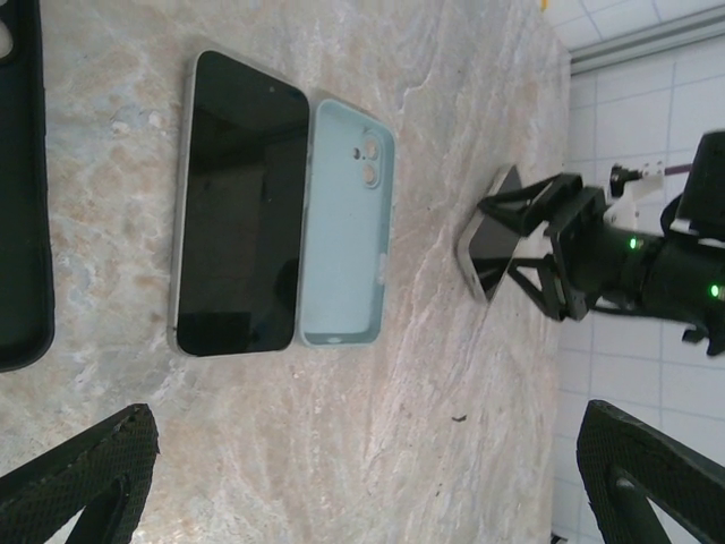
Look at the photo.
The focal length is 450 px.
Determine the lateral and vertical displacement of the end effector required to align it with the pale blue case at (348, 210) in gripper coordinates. Left by 0.4 in / down by 1.0 in.
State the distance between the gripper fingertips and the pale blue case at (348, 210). 8.4 in.
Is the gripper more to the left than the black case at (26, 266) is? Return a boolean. False
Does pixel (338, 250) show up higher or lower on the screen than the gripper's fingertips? Higher.
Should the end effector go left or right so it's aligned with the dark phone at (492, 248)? Right.
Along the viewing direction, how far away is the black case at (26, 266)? 6.4 in.
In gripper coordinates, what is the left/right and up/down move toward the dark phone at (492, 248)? Right by 4.8 in / down by 4.0 in.
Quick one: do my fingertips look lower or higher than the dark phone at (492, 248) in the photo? Lower.
